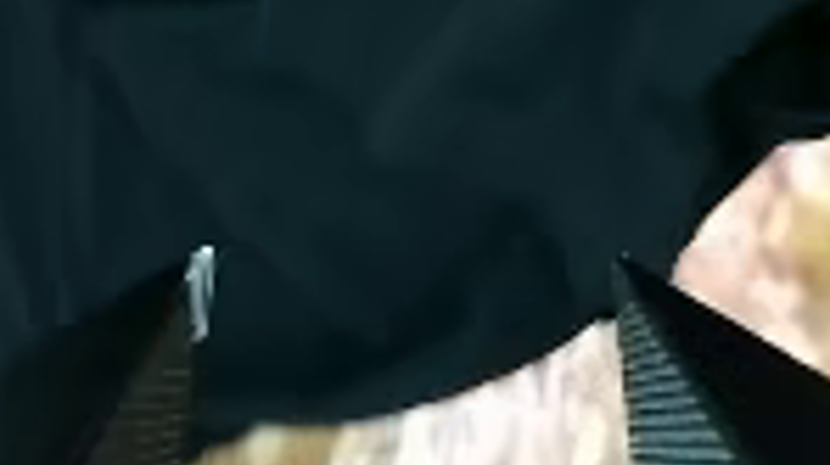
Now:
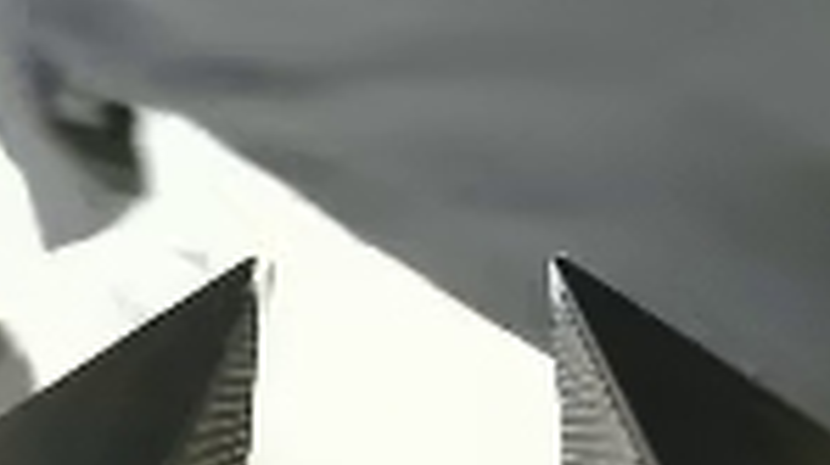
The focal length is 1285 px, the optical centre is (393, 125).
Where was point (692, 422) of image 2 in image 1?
on the gripper
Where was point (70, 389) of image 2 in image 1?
on the gripper
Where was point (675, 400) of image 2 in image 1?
on the gripper
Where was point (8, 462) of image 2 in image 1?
on the gripper
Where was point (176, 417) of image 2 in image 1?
on the gripper
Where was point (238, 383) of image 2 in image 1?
on the gripper
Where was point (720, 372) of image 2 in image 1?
on the gripper
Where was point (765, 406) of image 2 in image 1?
on the gripper
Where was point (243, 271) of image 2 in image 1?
on the gripper
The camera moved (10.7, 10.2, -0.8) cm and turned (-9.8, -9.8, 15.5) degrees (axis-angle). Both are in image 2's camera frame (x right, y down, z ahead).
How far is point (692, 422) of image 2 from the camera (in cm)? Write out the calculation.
Same point in image 1: it moves with the camera, so can't triangulate
Estimated depth ≈ 14.1 cm
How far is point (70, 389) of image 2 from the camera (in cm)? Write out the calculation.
Same point in image 1: it moves with the camera, so can't triangulate
Estimated depth ≈ 15.0 cm
